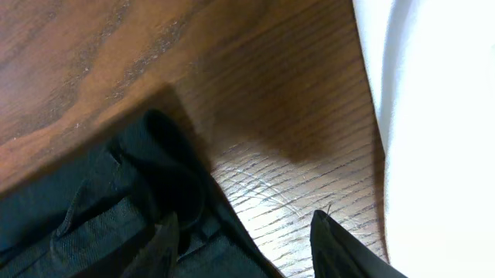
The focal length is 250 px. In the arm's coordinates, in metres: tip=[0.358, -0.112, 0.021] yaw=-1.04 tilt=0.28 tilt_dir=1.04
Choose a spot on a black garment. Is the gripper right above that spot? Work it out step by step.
Black garment: at (128, 215)
Spot straight below the gripper: (253, 196)
Gap right in the picture ~ -0.059 m
Gap up in the picture ~ -0.008 m
Picture right, in the arm's axes = (cos(yaw), sin(yaw)) = (cos(-1.04), sin(-1.04)) = (0.506, -0.862)
Picture up, in the arm's axes = (-sin(yaw), cos(yaw)) = (0.862, 0.506)
Move = gap right * picture right + gap up * picture up = -0.059 * (0.506, -0.862) + (-0.008) * (0.862, 0.506) = (-0.037, 0.047) m
Goal = tip + move = (0.358, -0.112) + (-0.037, 0.047) = (0.321, -0.065) m
Distance to move = sqrt((-0.037)**2 + 0.047**2) = 0.060 m
Lined up (within 0.02 m)? 0.060 >= 0.02, so no
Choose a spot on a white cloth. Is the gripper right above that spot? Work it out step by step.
White cloth: at (427, 38)
Spot straight below the gripper: (253, 196)
Gap right in the picture ~ 0.068 m
Gap up in the picture ~ 0.072 m
Picture right, in the arm's axes = (cos(yaw), sin(yaw)) = (cos(-1.04), sin(-1.04)) = (0.506, -0.862)
Picture up, in the arm's axes = (-sin(yaw), cos(yaw)) = (0.862, 0.506)
Move = gap right * picture right + gap up * picture up = 0.068 * (0.506, -0.862) + 0.072 * (0.862, 0.506) = (0.096, -0.022) m
Goal = tip + move = (0.358, -0.112) + (0.096, -0.022) = (0.454, -0.134) m
Distance to move = sqrt(0.096**2 + (-0.022)**2) = 0.098 m
Lined up (within 0.02 m)? 0.098 >= 0.02, so no
